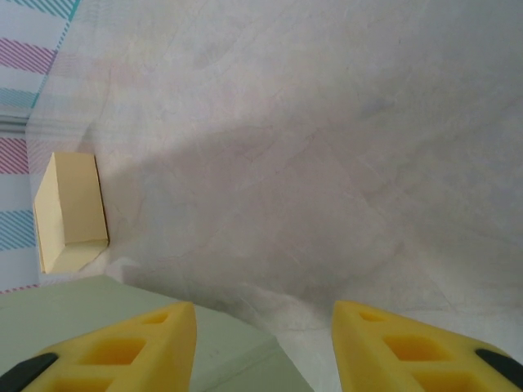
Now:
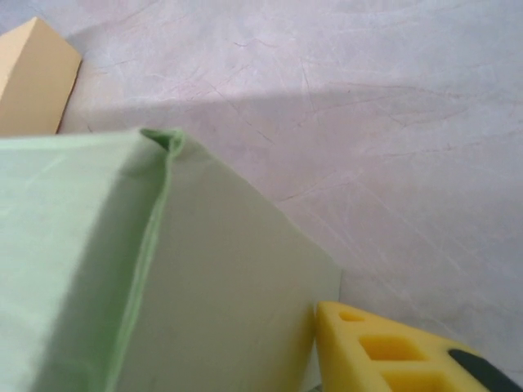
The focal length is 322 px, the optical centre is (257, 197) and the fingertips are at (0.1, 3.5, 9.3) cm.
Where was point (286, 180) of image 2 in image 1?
[210, 222]
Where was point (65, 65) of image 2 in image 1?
[87, 167]
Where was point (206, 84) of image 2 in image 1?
[153, 156]
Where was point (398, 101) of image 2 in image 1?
[244, 141]
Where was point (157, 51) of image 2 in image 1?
[123, 136]
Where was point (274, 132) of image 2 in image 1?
[194, 186]
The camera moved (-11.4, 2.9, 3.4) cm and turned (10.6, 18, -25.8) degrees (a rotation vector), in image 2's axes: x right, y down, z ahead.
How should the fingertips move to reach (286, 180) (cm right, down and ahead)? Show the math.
Match in image 1: (210, 222)
Lens distortion: small
With the camera's turn undone = (210, 222) rotated by (-10.6, -18, 25.8) degrees = (76, 237)
Parallax in x = 76 - 286 = -210 px
Pixels from centre = 76 - 257 = -181 px
Depth = (focal length × move right - pixels from centre × move ahead) / parallax = (322 × (-11.4) - (-181) × 3.4) / (-210) = (-3670.8 - (-615.4)) / (-210) = -3055.4 / (-210) = 14.5 cm
Right of the camera = (x - centre x) × depth / focal length = (286 - 257) × 14.5 / 322 = 1.3 cm
Down from the camera = (y - centre y) × depth / focal length = (180 - 197) × 14.5 / 322 = -0.8 cm
Offset = (right, down, depth) - fingertips = (1.3, -0.8, 14.5) - (0.1, 3.5, 9.3) = (1.2, -4.3, 5.2) cm
Between the fingers? no
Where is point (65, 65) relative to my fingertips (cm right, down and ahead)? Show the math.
Match in image 1: (87, 167)
Lens distortion: small
With the camera's turn undone = (87, 167) rotated by (-10.6, -18, 25.8) degrees = (-37, 112)
Parallax in x = -37 - 65 = -102 px
Pixels from centre = -37 - 257 = -294 px
Depth = (focal length × move right - pixels from centre × move ahead) / parallax = (322 × (-11.4) - (-294) × 3.4) / (-102) = (-3670.8 - (-999.6)) / (-102) = -2671.2 / (-102) = 26.2 cm
Right of the camera ≈ -15.8 cm
Down from the camera ≈ -10.8 cm
Offset = (right, down, depth) - fingertips = (-15.8, -10.8, 26.2) - (0.1, 3.5, 9.3) = (-15.9, -14.3, 16.9) cm
Between the fingers? no
